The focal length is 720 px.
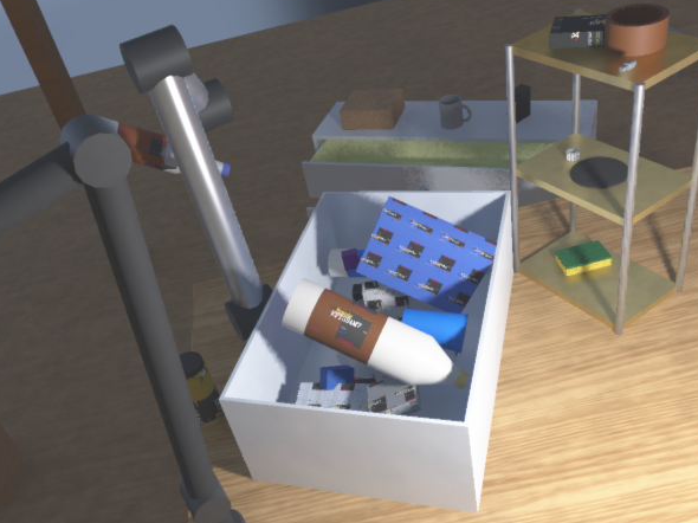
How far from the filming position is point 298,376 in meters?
1.458

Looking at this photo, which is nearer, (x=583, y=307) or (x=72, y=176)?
(x=72, y=176)

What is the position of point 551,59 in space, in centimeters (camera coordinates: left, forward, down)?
(-33.7, 122.2, -33.6)

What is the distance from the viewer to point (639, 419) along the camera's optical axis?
49.15 inches

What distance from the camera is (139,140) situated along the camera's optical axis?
5.001ft

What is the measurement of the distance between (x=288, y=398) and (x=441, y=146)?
1227mm

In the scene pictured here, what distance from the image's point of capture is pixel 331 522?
1.186 metres

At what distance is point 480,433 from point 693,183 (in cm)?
59.8

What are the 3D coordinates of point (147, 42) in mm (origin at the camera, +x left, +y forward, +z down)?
(326, 1154, -354)

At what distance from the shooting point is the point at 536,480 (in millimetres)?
1187

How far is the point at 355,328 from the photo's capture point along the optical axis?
3.758ft

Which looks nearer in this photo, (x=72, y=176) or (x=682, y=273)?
(x=72, y=176)

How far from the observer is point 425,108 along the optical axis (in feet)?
7.907

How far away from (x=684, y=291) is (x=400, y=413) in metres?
0.680

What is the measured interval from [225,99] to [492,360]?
2.191 feet

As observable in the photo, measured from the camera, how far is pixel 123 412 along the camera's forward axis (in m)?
2.598

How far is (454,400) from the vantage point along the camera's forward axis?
1343 mm

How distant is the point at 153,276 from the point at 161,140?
2.483 feet

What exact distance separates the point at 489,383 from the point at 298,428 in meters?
0.342

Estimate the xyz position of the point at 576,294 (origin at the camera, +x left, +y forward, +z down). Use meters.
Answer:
(-0.466, 1.494, 0.067)
